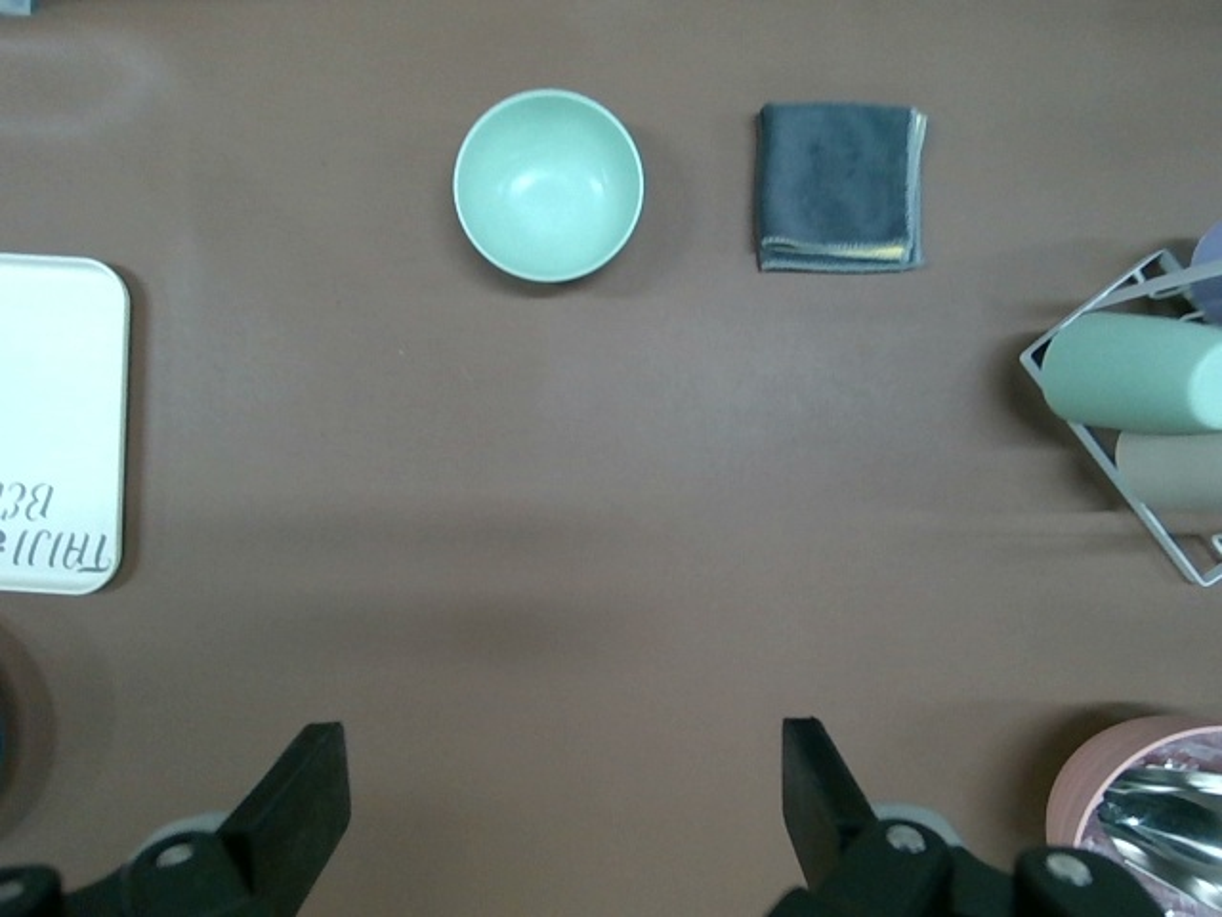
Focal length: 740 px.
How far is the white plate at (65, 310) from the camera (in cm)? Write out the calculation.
True size ≈ 26.7 cm
Edge pixels: (64, 258), (64, 593)
Size in pixels = 593 − 258 = 335 px
Distance from the camera = focal length × true size ÷ size in pixels = 740 × 26.7 ÷ 335 = 59.0 cm
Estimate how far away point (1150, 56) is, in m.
0.556
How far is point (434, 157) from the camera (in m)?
0.576
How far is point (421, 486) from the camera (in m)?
0.583
